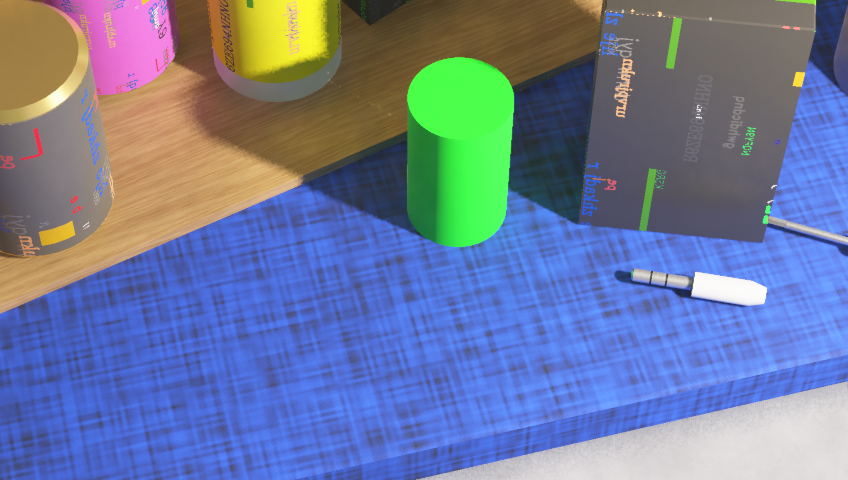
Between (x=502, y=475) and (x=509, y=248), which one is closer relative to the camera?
(x=509, y=248)

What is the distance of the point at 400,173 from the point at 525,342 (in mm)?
117

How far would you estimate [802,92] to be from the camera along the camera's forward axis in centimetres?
105.1

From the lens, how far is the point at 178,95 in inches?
40.83

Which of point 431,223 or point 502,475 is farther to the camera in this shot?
point 502,475

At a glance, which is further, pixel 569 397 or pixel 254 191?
pixel 254 191

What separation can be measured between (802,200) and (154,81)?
1.102 ft

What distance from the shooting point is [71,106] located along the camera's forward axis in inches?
35.62

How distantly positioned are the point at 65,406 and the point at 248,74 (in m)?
0.198

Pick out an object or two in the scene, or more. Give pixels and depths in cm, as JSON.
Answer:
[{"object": "cylinder", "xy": [458, 151], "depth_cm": 93.0}]

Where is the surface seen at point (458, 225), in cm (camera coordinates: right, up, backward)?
(1.7, 0.7, -97.7)

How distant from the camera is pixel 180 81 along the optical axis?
1.043m

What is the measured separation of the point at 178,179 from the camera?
3.298 feet

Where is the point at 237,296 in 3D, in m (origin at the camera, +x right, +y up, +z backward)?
(-0.090, -0.027, -0.973)

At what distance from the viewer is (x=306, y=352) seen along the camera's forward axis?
3.131 ft

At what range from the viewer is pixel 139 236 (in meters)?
0.985

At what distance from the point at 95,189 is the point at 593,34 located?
28.0 cm

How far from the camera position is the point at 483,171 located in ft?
3.104
